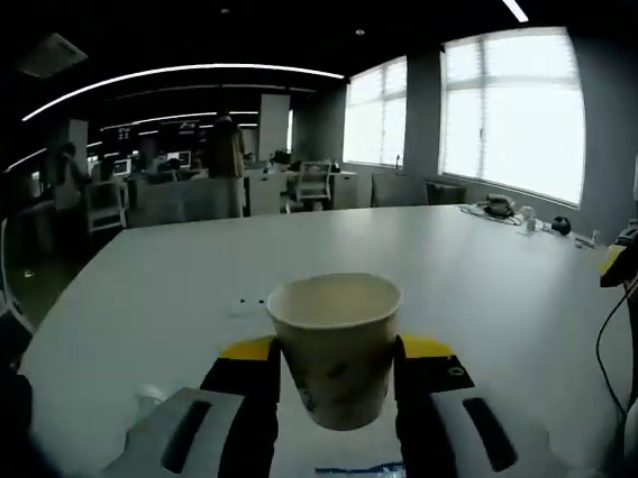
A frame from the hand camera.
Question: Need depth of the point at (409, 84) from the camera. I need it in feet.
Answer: 8.6

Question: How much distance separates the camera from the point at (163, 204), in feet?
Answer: 2.8

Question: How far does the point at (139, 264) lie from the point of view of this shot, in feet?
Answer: 1.6

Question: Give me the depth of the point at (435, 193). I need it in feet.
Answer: 7.1

